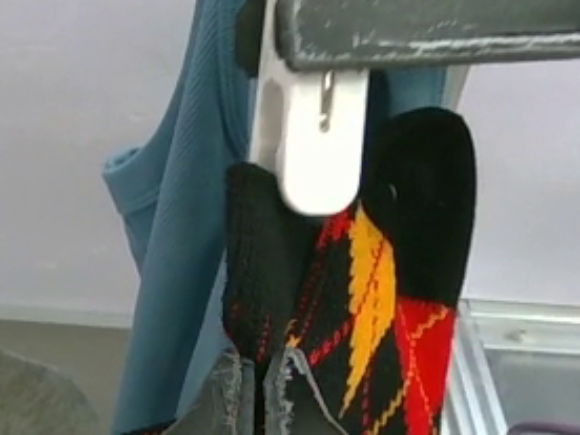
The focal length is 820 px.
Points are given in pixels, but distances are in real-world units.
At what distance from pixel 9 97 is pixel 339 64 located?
1.667 feet

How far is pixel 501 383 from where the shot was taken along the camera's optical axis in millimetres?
693

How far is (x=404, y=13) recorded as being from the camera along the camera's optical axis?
140mm

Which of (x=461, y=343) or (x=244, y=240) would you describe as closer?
(x=244, y=240)

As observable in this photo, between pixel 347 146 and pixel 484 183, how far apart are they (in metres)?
0.556

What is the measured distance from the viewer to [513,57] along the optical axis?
0.482 feet

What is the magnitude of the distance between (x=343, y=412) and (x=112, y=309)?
0.576 m

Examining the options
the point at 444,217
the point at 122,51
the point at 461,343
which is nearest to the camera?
the point at 444,217

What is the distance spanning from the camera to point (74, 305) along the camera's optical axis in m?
0.710

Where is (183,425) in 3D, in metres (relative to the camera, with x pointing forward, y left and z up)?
(0.104, 0.014, -0.027)

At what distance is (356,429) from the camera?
17.0cm

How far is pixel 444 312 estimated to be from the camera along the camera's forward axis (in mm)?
202

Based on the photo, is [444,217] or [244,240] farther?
[444,217]

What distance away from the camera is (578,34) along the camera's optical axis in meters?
0.149

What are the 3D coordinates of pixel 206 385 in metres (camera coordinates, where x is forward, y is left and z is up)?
(0.122, 0.013, -0.025)

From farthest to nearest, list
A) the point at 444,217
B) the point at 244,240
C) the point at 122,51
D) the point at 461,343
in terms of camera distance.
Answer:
the point at 461,343 > the point at 122,51 > the point at 444,217 > the point at 244,240

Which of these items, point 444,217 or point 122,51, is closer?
point 444,217

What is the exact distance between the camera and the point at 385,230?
0.184 metres

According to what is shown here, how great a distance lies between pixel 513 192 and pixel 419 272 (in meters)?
0.520

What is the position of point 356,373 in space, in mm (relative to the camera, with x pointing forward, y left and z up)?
(170, -14, -32)

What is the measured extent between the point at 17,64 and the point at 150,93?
0.095m

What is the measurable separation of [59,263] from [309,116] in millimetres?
582

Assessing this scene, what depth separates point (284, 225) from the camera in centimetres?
15.3
